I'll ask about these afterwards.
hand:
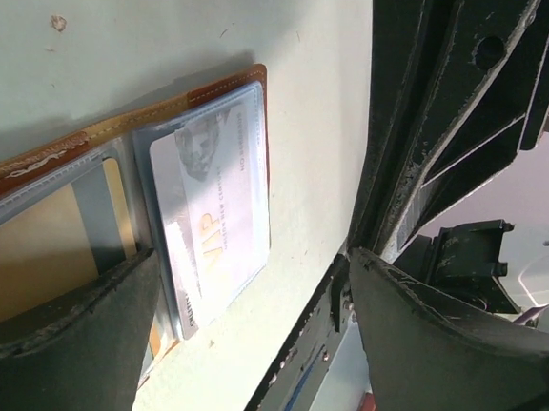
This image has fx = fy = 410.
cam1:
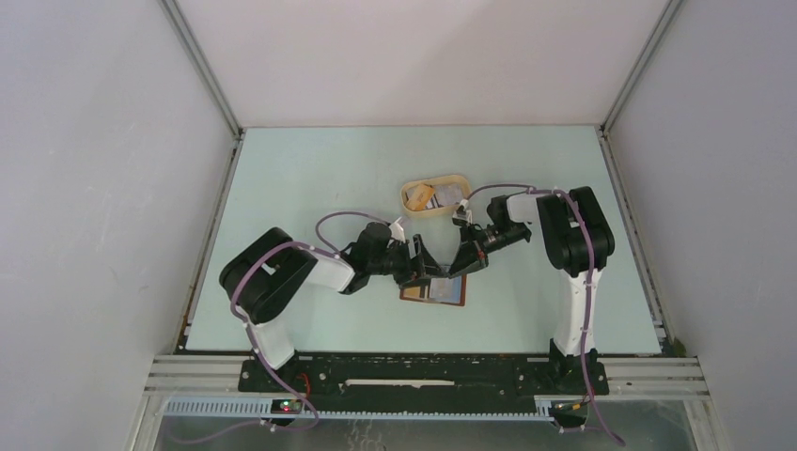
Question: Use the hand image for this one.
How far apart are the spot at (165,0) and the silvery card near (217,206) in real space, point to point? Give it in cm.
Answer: approx 7.7 centimeters

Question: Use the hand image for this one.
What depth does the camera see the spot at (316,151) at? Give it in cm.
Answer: The camera is 28.2 centimeters from the spot at (316,151).

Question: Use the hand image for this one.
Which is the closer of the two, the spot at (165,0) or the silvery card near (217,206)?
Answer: Should be the spot at (165,0).

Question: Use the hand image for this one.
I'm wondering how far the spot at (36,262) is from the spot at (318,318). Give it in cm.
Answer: Estimated: 29.6 centimeters.

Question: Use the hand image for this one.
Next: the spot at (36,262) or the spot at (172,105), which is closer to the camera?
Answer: The spot at (36,262) sits closer.

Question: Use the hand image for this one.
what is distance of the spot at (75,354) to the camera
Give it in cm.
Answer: It's roughly 8.2 centimeters from the lens.

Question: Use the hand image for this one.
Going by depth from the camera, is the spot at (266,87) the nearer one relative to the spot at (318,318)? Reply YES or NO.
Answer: YES

